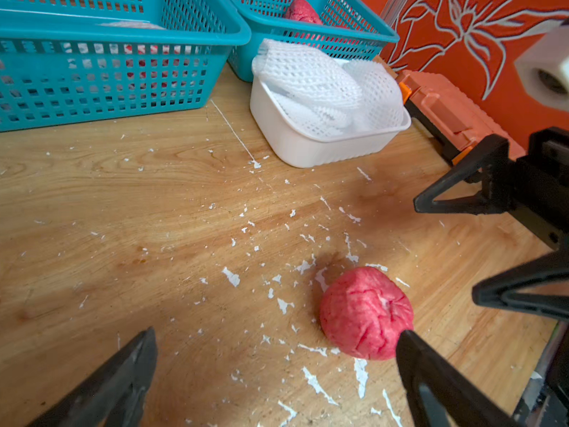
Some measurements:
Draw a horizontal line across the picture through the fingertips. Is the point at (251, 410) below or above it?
Below.
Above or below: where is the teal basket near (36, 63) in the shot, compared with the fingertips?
Above.
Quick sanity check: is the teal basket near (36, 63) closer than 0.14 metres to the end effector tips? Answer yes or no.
No.
